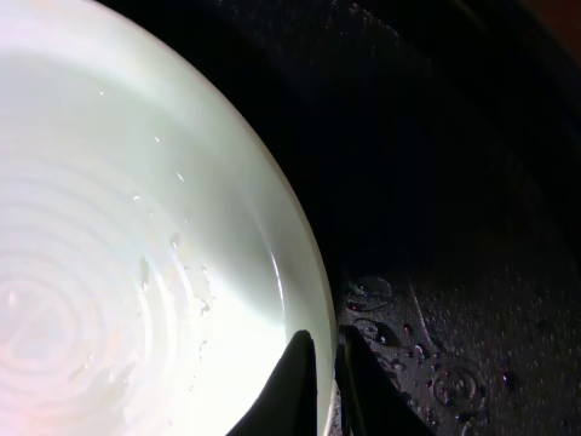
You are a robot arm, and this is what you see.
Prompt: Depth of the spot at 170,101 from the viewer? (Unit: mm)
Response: 109mm.

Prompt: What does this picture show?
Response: It shows a close-up of a round white dish with water droplets on it, resting on a dark, wet surface, with black gripper tips at the bottom edge.

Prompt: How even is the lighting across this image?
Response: It is uneven, with the left side very bright and the right side mostly dark.

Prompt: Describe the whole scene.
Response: A shiny white round dish with faint concentric rings fills the left side of the view. To its right is a dark surface dotted with water drops, with a curved rim toward the upper right. Two dark, pointed gripper tips reach in from the bottom, near the edge of the dish.

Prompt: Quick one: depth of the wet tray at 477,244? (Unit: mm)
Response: 110mm.

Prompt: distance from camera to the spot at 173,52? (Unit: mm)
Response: 109mm.

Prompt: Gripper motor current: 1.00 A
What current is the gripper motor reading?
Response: The gripper motor current reads 1.00 A.

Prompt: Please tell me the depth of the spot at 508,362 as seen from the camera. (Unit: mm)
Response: 114mm.

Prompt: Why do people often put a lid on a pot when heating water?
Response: A lid traps heat and steam, so the water boils sooner.

